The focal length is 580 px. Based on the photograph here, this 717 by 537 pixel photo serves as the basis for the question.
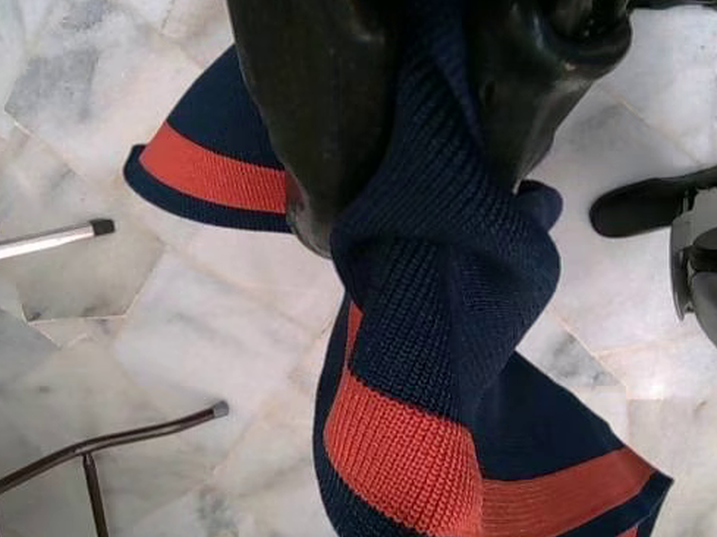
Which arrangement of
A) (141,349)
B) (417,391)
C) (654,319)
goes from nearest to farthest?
(417,391), (654,319), (141,349)

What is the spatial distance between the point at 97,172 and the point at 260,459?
0.557 metres

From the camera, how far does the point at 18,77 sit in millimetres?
892

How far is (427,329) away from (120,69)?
0.916 meters

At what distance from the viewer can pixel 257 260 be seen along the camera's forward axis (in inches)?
35.59

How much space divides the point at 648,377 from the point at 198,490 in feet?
2.645

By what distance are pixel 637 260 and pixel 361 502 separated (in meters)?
0.799

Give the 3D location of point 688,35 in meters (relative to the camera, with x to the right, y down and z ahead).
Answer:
(0.394, -0.278, 0.687)

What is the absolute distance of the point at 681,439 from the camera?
0.853 meters

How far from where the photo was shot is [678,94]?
2.318 feet

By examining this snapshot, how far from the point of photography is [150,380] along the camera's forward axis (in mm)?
1016

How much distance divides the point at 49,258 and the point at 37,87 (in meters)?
0.276

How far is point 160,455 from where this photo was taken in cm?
106.8

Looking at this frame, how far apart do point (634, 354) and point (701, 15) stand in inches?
17.55

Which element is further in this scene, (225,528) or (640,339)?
(225,528)

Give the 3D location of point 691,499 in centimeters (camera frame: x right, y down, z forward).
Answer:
(52.0, 36.1, 88.4)

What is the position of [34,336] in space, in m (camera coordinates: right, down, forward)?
(-0.578, 0.122, 1.035)

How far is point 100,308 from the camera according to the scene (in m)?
0.989

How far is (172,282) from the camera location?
0.945 m

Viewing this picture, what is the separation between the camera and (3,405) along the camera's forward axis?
43.42 inches

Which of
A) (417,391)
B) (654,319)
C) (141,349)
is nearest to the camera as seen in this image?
(417,391)

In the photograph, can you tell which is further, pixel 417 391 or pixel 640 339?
pixel 640 339
